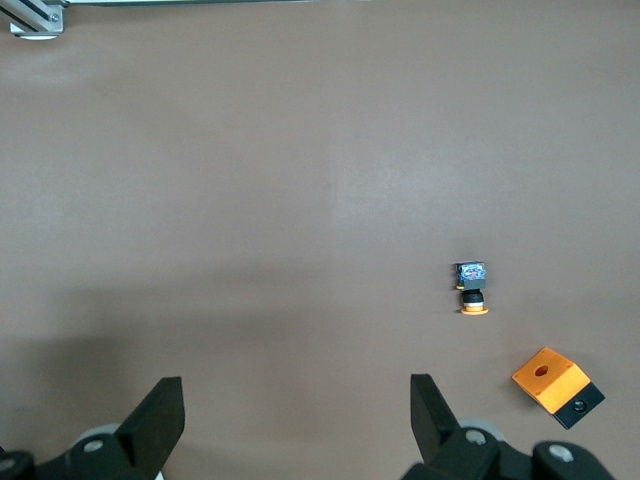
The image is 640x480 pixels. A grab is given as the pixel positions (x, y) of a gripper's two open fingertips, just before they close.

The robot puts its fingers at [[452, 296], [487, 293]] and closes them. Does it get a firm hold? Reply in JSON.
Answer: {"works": true}

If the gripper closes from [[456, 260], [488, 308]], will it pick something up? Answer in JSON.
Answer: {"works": true}

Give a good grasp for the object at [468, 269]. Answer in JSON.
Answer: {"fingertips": [[450, 288], [486, 284]]}

